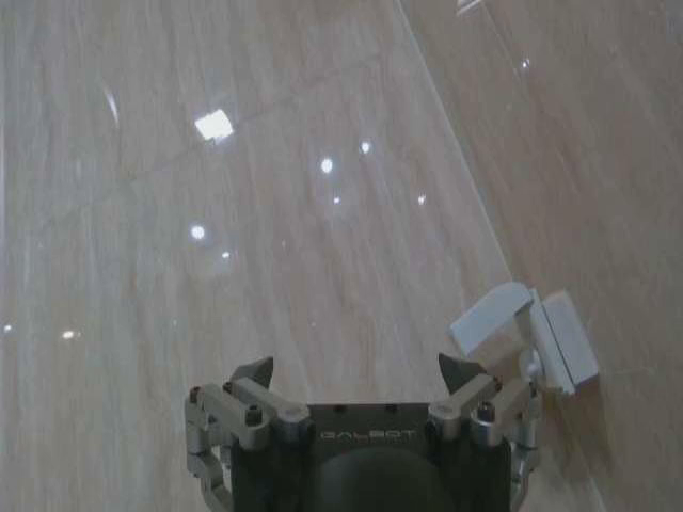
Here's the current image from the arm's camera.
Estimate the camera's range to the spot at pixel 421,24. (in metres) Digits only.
0.74

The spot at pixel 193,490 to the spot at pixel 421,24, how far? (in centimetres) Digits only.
80

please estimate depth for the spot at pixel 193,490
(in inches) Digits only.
22

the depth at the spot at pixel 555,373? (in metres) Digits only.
0.44

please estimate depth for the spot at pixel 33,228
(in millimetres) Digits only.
801

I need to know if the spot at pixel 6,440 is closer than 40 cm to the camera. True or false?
False

